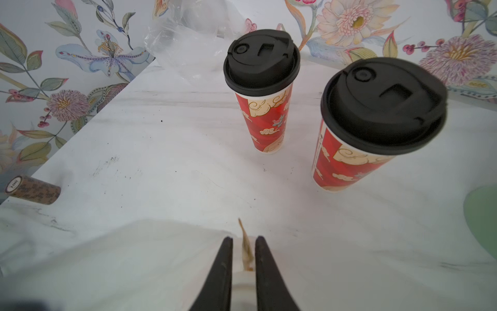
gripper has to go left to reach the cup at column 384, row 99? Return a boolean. false
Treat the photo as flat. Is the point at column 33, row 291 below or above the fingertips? below
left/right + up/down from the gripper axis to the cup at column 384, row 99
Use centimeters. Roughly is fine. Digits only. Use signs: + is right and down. 11, -6
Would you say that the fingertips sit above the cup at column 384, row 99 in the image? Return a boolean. false
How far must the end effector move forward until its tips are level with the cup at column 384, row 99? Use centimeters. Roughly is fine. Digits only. 8
